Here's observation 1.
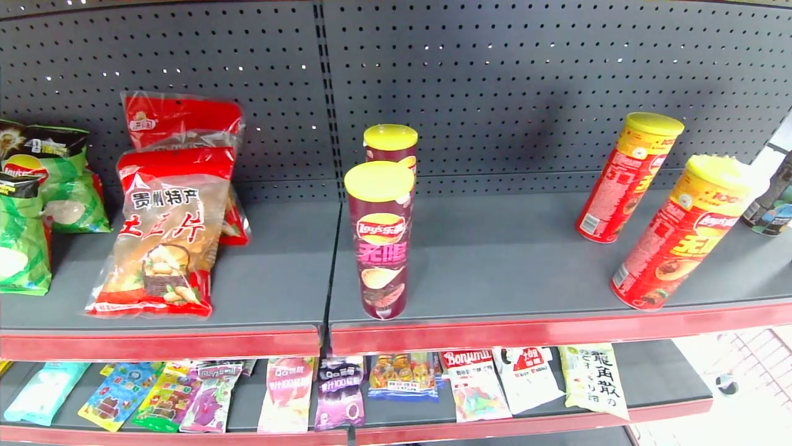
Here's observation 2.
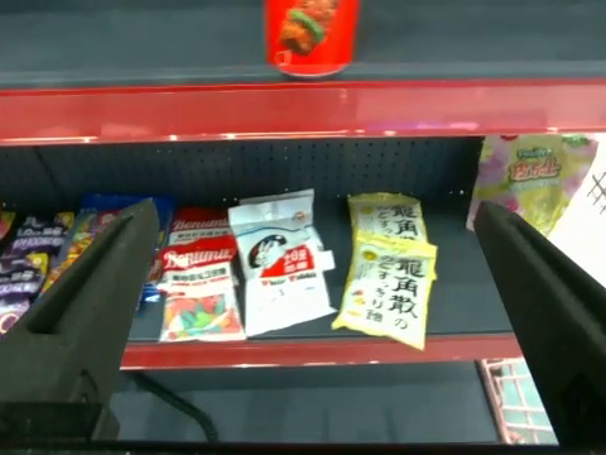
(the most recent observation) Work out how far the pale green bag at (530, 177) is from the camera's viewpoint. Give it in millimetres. About 669 mm.
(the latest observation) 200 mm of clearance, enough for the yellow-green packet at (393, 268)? Yes.
